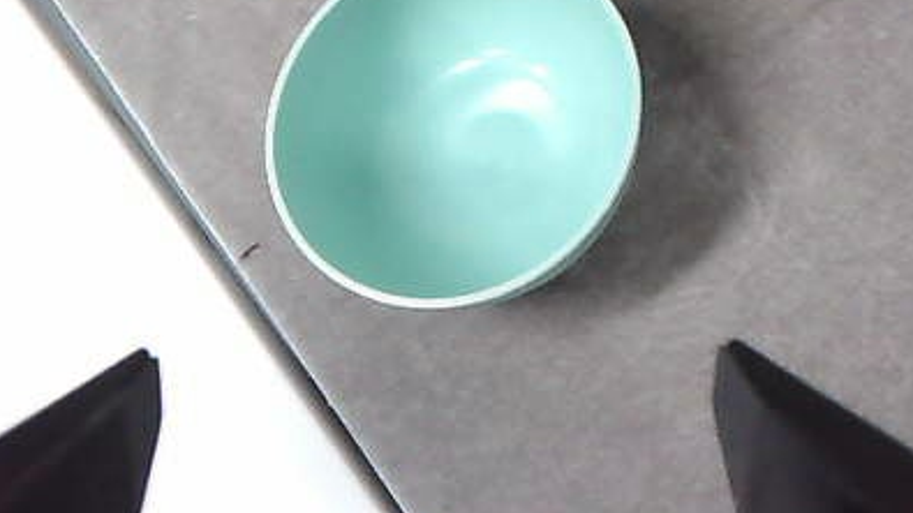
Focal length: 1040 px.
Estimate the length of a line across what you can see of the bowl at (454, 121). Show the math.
Physical size ≈ 11.8 cm
Edge pixels: (266, 122), (641, 122)
Size in pixels = 641 − 266 = 375 px
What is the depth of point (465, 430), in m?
0.337
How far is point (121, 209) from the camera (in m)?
0.412
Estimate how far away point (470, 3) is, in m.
0.356
